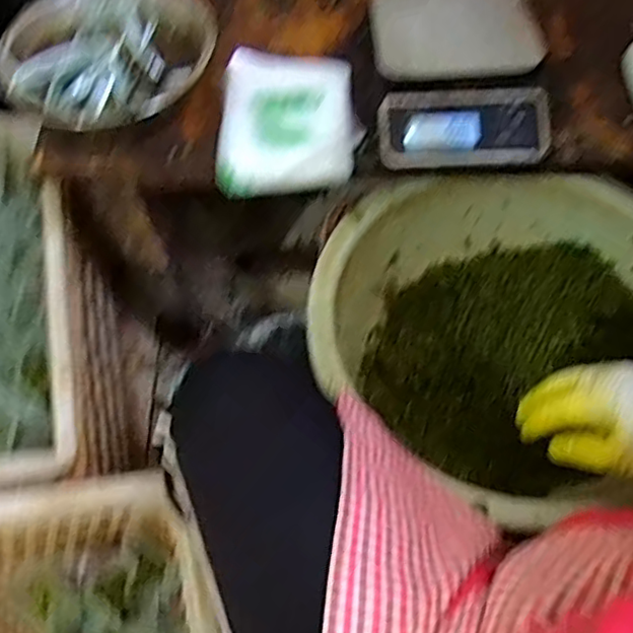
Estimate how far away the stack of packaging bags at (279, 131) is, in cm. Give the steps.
Edges: (246, 47), (246, 198)
True size ≈ 13.7 cm
Apparent size = 198 - 47 = 151 px
Focal length ≈ 650 px
Distance = focal length * true size / apparent size = 650 * 13.7 / 151 = 59.0 cm
